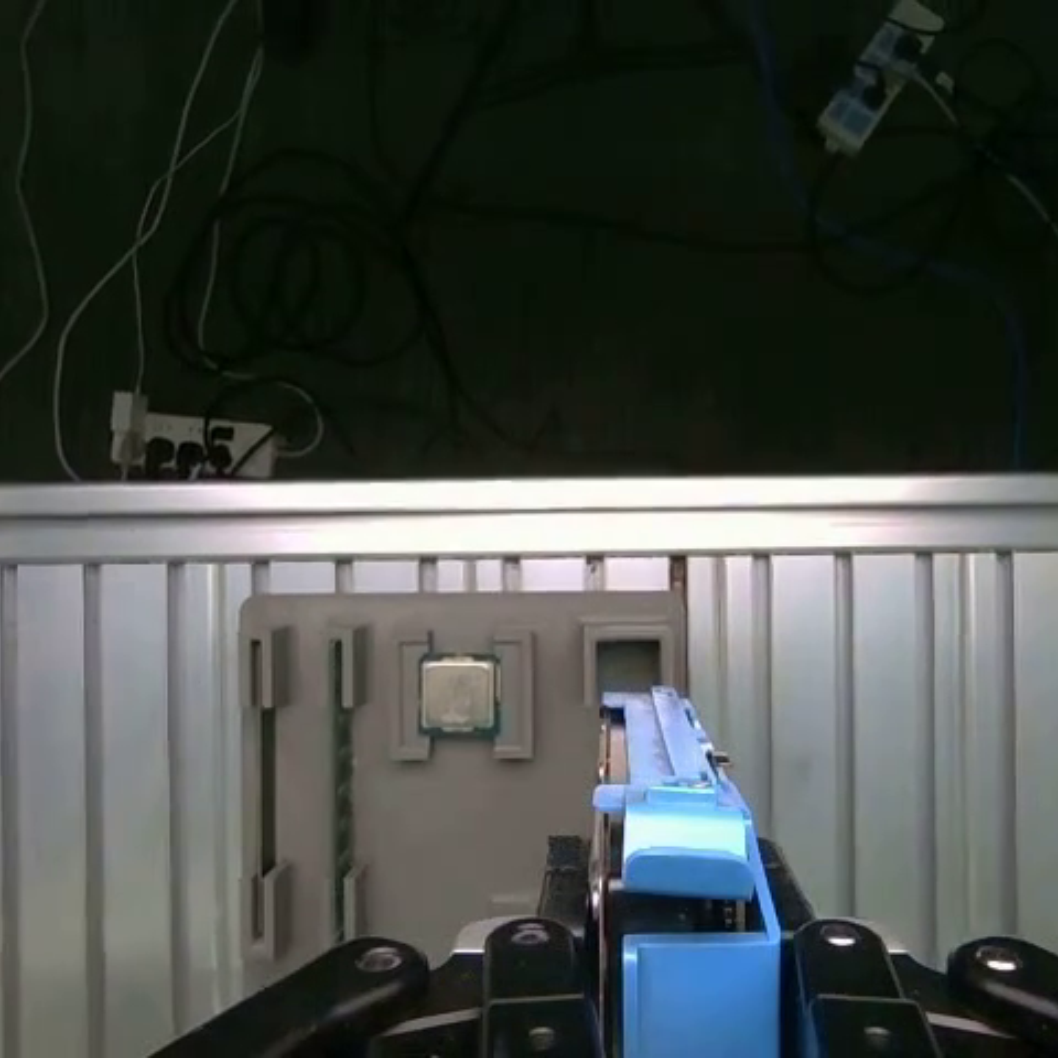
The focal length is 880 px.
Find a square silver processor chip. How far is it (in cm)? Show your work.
Pixel: (457, 682)
Endpoints: (460, 655), (460, 732)
Apparent size = 732 − 655 = 77 px
Real size ≈ 3.5 cm
Distance = focal length × real size / apparent size = 880 × 3.5 / 77 = 40.0 cm
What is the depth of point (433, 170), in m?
1.245
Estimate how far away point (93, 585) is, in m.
0.411
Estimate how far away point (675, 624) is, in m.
0.414
